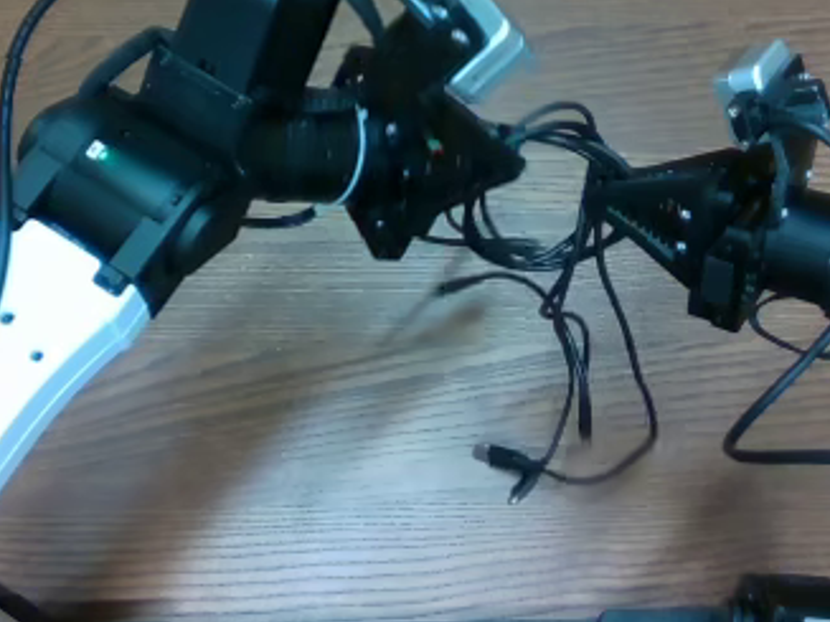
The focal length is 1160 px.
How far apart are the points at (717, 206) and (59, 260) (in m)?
0.336
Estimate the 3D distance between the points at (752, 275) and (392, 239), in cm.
18.9
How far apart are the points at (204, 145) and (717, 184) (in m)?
0.275
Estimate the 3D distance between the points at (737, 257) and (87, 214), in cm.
31.8
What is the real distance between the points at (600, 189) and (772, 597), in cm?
26.9
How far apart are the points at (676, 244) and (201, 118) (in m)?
0.295
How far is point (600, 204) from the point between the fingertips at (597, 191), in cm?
0.8
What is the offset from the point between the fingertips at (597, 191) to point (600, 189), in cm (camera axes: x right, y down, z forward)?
-0.1, -0.1, -0.9
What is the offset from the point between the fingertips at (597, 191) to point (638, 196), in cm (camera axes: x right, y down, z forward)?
1.6, 0.3, -2.7
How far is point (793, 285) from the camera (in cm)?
58.3
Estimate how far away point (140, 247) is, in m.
0.435
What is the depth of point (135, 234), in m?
0.437
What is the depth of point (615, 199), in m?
0.645
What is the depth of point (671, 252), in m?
0.634
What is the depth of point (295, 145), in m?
0.526
